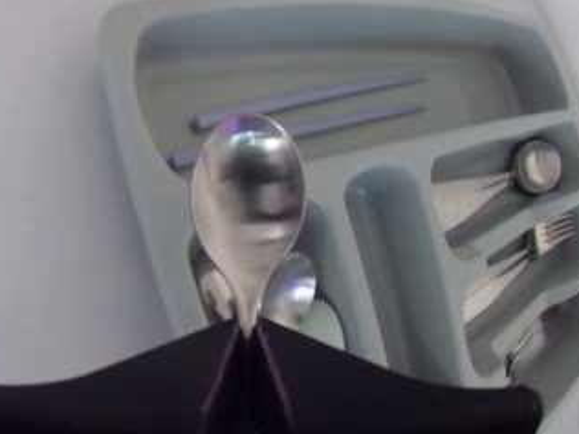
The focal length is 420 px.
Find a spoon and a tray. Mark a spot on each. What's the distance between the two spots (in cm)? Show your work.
Spoon: at (246, 193), depth ≈ 10.2 cm
Tray: at (202, 52), depth ≈ 18.6 cm
Gap in the image plane ≈ 7.6 cm
Depth gap = 18.6 − 10.2 = 8.4 cm
Distance = √(gap in the image plane² + depth gap²) = √(7.6² + 8.4²) = 11.3 cm
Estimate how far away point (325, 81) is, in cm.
22.2
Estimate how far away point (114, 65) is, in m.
0.143
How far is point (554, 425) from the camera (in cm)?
29.3
